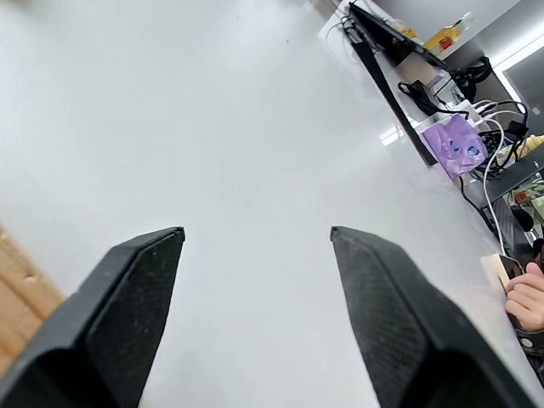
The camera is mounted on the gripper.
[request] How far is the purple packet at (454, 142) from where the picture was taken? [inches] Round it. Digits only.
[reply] 21
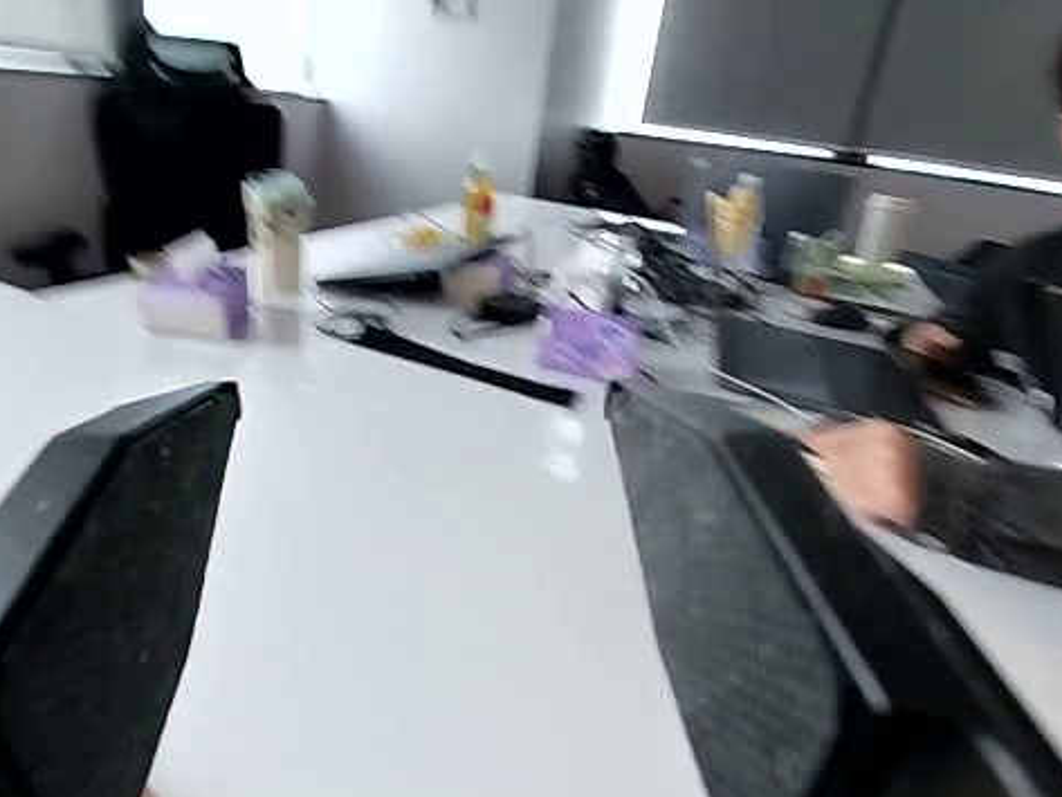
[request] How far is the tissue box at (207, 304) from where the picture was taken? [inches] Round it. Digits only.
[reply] 29
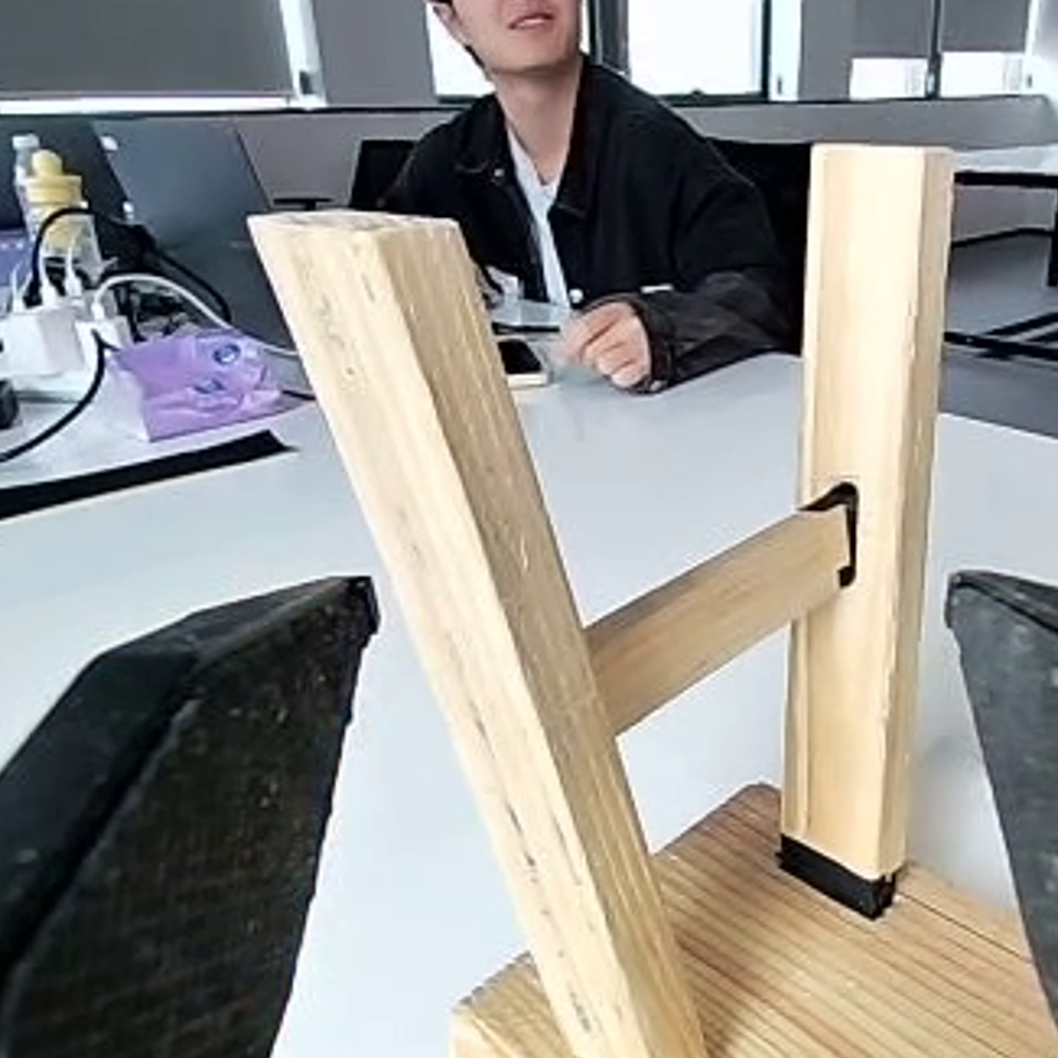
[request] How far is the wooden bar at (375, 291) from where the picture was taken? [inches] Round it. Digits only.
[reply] 6
